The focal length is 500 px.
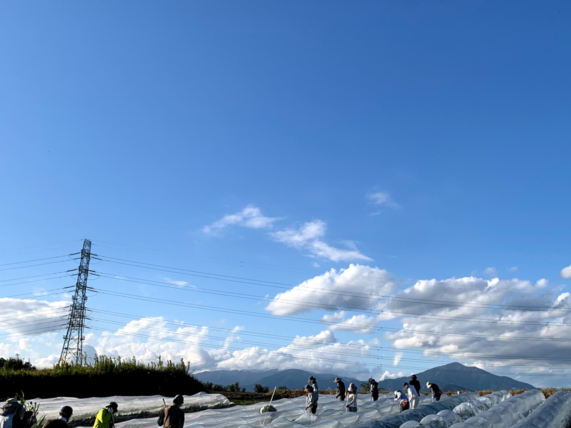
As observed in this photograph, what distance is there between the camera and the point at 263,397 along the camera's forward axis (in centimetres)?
3909

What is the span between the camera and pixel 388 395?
31.8 meters

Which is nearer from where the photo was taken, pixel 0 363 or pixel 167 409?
pixel 167 409

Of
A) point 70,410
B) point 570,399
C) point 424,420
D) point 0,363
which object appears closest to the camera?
point 70,410

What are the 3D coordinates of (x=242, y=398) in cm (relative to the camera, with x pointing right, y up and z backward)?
(-307, -1381, -3851)

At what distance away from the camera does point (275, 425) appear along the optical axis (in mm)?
17768

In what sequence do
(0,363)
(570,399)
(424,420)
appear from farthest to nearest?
1. (0,363)
2. (570,399)
3. (424,420)

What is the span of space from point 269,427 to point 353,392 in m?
8.65

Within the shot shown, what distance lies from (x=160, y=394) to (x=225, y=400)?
8767mm

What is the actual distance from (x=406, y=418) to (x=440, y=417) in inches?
46.9

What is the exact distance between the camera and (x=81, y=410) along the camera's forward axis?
2381cm

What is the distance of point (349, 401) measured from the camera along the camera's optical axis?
24155 mm

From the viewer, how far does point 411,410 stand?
63.1 ft

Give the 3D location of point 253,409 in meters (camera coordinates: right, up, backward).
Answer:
(-1.37, -8.89, -23.40)

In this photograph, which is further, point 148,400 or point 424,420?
point 148,400

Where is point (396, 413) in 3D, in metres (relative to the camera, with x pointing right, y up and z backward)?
(4.75, -8.47, -21.40)

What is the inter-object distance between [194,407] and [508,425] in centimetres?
1734

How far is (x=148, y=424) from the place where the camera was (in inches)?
764

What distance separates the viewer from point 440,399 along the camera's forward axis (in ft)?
86.1

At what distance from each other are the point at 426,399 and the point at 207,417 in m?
14.1

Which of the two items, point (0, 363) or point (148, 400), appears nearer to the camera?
point (148, 400)

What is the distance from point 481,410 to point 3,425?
62.4 feet

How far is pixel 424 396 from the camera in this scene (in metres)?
29.8
